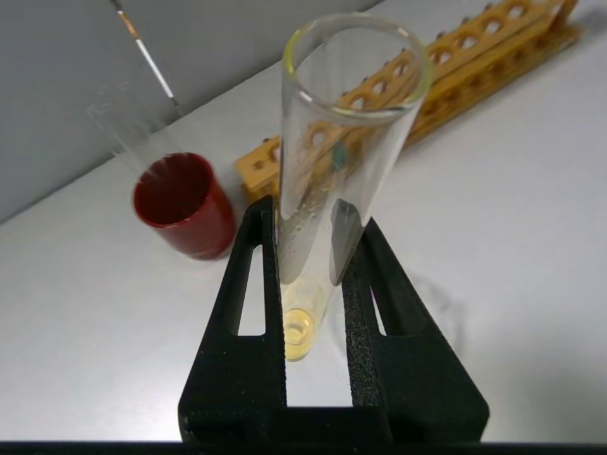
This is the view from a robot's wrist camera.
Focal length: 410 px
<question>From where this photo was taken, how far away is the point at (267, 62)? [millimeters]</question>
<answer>~546 millimeters</answer>
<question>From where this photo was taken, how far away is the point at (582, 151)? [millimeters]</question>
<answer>~420 millimeters</answer>
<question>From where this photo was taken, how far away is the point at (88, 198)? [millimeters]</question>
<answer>~495 millimeters</answer>
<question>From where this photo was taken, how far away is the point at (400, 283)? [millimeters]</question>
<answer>~95 millimeters</answer>
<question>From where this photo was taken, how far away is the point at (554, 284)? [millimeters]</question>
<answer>~368 millimeters</answer>
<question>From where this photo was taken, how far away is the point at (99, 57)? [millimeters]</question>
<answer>~420 millimeters</answer>
